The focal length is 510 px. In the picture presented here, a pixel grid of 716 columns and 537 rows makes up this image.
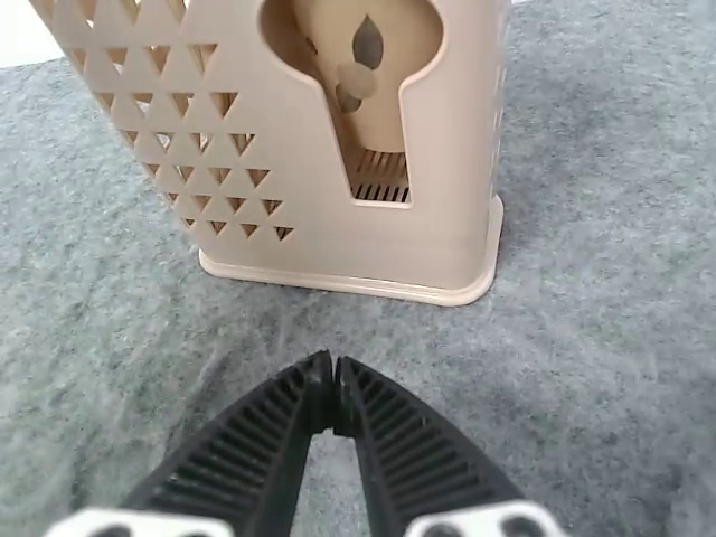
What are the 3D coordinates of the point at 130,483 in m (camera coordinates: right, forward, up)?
(-0.082, 0.187, -0.081)

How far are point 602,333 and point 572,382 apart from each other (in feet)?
0.073

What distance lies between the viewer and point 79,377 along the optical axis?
0.220 m

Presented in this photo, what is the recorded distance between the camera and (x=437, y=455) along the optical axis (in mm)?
90

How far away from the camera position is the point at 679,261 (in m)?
0.193

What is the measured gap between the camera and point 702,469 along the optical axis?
15.3 centimetres

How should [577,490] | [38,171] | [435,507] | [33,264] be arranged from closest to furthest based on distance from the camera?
[435,507]
[577,490]
[33,264]
[38,171]

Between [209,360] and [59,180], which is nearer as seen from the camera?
[209,360]

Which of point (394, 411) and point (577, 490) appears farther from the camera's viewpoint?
point (577, 490)

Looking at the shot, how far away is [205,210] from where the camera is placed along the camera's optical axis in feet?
0.706

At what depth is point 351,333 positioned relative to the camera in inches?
8.06

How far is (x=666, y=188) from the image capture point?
0.690 ft

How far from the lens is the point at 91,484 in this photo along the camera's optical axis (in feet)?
0.623

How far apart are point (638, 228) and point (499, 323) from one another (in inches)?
2.72

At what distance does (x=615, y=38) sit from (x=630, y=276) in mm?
145

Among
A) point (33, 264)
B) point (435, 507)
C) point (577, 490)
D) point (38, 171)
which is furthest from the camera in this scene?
point (38, 171)

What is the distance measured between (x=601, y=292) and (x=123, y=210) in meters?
0.238

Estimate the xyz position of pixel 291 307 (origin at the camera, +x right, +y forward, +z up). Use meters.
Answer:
(-0.026, 0.218, -0.019)

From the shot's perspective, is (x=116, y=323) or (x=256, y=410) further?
(x=116, y=323)

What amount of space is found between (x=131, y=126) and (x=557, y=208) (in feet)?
0.569

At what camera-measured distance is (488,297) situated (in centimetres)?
20.2

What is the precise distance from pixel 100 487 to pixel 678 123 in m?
0.281

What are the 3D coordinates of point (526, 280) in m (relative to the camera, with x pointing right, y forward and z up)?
(0.069, 0.202, -0.007)
